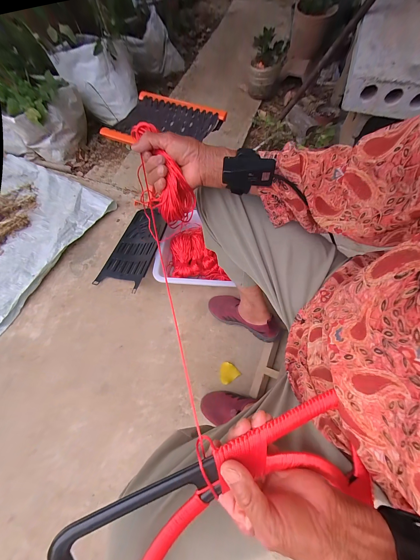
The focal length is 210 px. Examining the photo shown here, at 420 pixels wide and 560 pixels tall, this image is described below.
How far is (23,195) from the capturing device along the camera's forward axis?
100.1 centimetres

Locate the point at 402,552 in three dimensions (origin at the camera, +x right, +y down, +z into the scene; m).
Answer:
(0.160, 0.226, 0.178)

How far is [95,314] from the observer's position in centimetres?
76.5

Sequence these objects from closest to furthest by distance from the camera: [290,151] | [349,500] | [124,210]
[349,500] < [290,151] < [124,210]

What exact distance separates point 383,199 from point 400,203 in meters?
0.02

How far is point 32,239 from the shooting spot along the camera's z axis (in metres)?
0.90

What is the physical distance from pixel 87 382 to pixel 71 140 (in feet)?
3.78

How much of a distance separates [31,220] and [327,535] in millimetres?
1260

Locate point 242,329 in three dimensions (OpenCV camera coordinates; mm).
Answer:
(108, 168, 722)

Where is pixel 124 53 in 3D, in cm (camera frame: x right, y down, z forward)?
(-44.4, -118.2, 111.7)

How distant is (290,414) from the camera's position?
0.23 meters

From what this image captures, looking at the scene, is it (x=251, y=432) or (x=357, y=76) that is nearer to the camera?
(x=251, y=432)

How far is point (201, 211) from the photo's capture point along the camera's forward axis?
43.3cm

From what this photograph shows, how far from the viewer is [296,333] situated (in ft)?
1.22

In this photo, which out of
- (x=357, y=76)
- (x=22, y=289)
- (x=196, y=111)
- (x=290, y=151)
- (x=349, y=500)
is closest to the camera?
(x=349, y=500)

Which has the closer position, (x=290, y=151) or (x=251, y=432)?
(x=251, y=432)

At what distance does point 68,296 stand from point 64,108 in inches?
36.17

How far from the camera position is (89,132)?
1325 millimetres

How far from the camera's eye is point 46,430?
626 mm

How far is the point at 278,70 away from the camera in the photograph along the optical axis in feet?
3.54

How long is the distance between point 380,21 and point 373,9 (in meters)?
0.04

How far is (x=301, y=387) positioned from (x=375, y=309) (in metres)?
0.20

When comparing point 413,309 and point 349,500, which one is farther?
point 349,500
